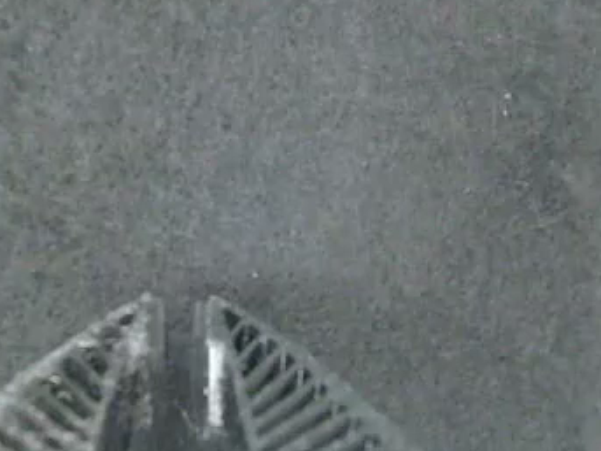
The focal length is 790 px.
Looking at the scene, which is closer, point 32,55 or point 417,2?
point 32,55

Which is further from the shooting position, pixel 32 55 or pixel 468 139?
pixel 468 139

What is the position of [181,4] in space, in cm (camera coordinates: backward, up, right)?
(-13.0, 3.6, -2.0)

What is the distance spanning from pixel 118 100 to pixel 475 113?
64mm

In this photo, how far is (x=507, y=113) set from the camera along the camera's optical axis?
14.9 centimetres

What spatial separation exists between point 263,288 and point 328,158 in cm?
2.5

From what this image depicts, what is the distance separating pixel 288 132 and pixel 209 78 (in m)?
0.016

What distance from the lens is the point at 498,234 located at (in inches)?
5.83

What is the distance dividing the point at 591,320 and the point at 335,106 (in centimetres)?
6.3

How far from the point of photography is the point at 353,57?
0.139 meters

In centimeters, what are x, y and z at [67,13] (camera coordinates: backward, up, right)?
(-12.4, 3.4, -3.7)

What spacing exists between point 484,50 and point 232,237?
57 mm

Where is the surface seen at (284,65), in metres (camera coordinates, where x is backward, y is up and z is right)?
(-0.135, 0.027, -0.003)

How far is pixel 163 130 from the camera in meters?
0.129

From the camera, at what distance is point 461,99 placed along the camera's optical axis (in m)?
0.146

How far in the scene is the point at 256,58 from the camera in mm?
134

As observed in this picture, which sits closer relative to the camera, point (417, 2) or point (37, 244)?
point (37, 244)

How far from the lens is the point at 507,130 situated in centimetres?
14.9

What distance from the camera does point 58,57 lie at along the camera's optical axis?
12.3cm

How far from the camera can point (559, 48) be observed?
0.152 metres

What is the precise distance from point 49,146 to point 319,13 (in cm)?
5.1
